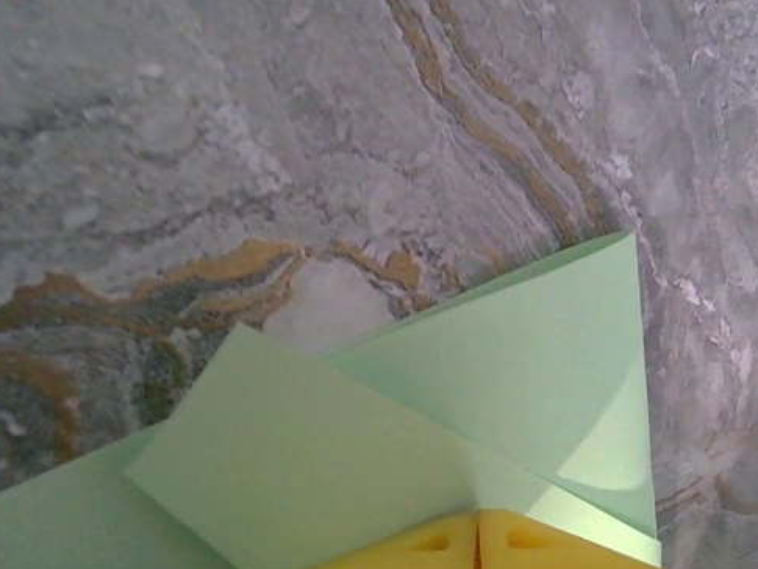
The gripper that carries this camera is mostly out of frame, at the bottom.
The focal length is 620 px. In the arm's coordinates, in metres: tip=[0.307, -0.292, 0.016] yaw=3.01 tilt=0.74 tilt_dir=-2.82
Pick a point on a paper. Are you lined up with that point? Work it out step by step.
Paper: at (486, 360)
Where the gripper would land if lowered vertically: (465, 538)
Offset right in the image ≈ 0.001 m
Offset up in the image ≈ 0.028 m
Image right, in the arm's axes = (cos(yaw), sin(yaw)) = (cos(3.01), sin(3.01)) = (-0.991, 0.131)
Image up, in the arm's axes = (-sin(yaw), cos(yaw)) = (-0.131, -0.991)
Move = offset right * image right + offset up * image up = 0.001 * (-0.991, 0.131) + 0.028 * (-0.131, -0.991) = (-0.005, -0.028) m
Target = tip + move = (0.307, -0.292) + (-0.005, -0.028) = (0.302, -0.320) m
Length of the move = sqrt((-0.005)^2 + (-0.028)^2) = 0.028 m
Lined up (within 0.02 m)? 0.028 >= 0.02, so no
